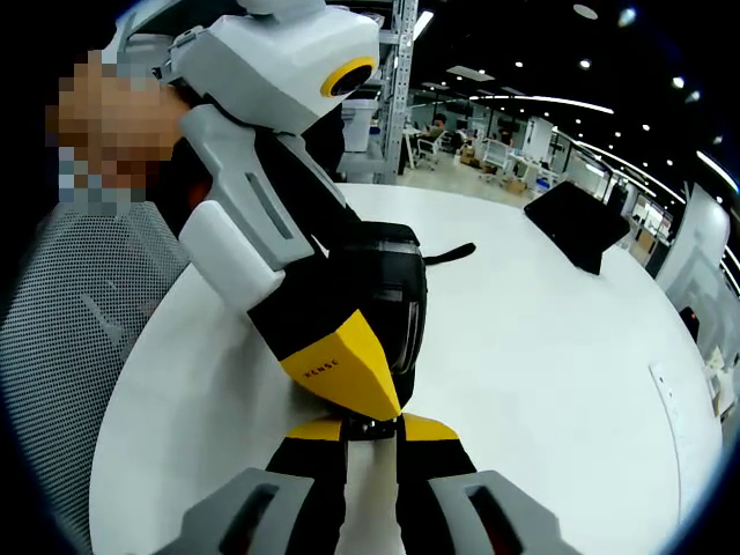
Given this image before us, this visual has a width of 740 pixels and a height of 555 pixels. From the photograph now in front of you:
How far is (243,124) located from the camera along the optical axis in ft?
0.23

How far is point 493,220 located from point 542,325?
0.25 m

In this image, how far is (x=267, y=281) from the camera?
0.07m

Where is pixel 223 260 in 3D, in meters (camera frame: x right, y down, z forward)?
(-0.043, -0.010, 0.060)

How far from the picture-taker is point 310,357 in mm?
72

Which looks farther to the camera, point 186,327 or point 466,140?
point 466,140

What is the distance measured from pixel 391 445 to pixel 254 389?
9.1 cm

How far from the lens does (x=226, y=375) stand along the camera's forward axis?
13.9 centimetres

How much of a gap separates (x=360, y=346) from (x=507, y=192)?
164.36 inches

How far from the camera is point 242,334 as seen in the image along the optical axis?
16.7 cm

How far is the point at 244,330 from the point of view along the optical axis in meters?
0.17

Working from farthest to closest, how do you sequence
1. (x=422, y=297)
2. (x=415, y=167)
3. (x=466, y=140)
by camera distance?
(x=466, y=140), (x=415, y=167), (x=422, y=297)

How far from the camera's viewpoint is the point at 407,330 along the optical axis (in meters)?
0.10

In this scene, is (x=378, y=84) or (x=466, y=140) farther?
(x=466, y=140)

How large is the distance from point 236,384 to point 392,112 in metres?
0.92

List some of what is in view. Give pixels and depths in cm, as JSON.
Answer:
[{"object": "tape measure", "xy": [387, 295], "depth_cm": 9.3}]

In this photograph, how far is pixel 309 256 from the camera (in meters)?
0.08

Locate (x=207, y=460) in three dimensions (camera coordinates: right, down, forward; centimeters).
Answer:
(-9.7, 9.7, 9.3)
